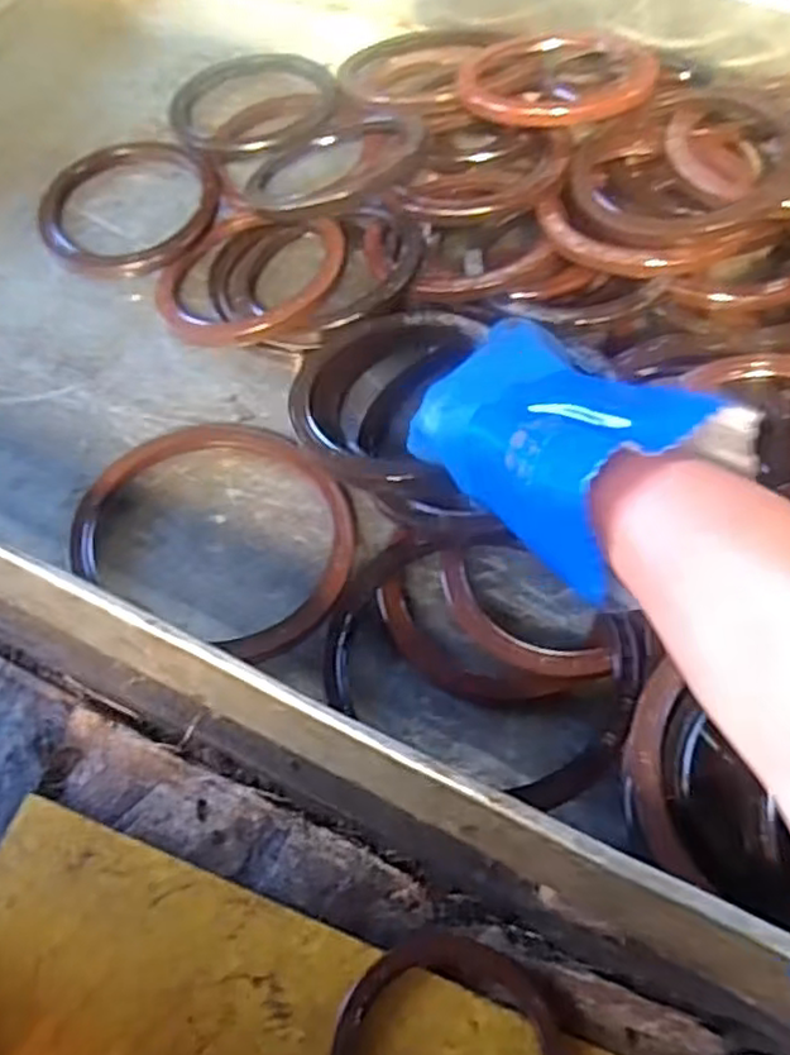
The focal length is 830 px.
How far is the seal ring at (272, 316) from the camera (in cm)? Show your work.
Edge pixels: (156, 308), (347, 249)
Actual size ≈ 15.8 cm
Size in pixels = √((347 − 156)² + (308 − 249)²) = 200 px
Depth = focal length × actual size ÷ size in pixels = 830 × 15.8 ÷ 200 = 65.6 cm
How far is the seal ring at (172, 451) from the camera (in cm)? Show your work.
Edge pixels: (104, 468), (343, 591)
Actual size ≈ 18.3 cm
Size in pixels = √((343 − 104)² + (591 − 468)²) = 269 px
Depth = focal length × actual size ÷ size in pixels = 830 × 18.3 ÷ 269 = 56.5 cm
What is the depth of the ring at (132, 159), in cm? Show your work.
Edge pixels: (37, 208), (219, 208)
Actual size ≈ 15.6 cm
Size in pixels = 219 − 37 = 182 px
Depth = focal length × actual size ÷ size in pixels = 830 × 15.6 ÷ 182 = 71.1 cm
